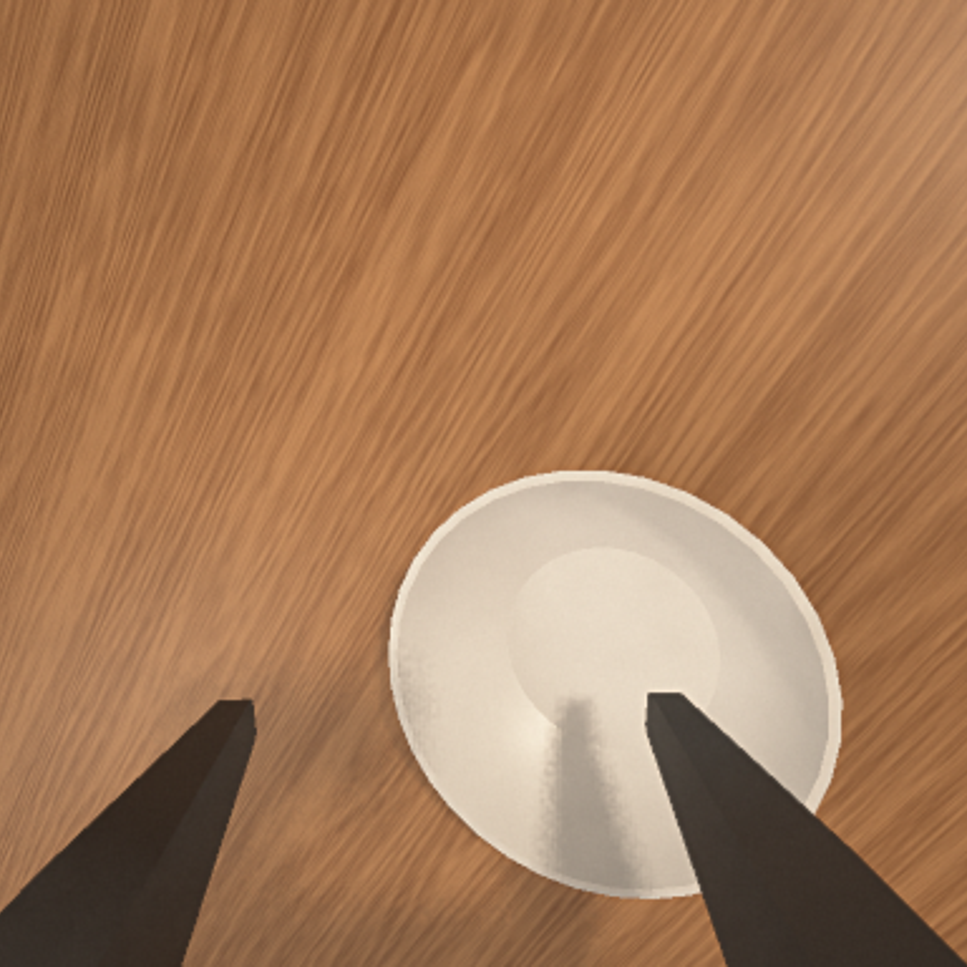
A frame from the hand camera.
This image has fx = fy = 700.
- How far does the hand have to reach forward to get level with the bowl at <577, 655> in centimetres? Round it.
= 6
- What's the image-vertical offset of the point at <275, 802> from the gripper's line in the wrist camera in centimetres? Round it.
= 12 down
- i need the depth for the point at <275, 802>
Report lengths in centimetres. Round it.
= 31
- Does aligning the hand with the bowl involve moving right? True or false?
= True.
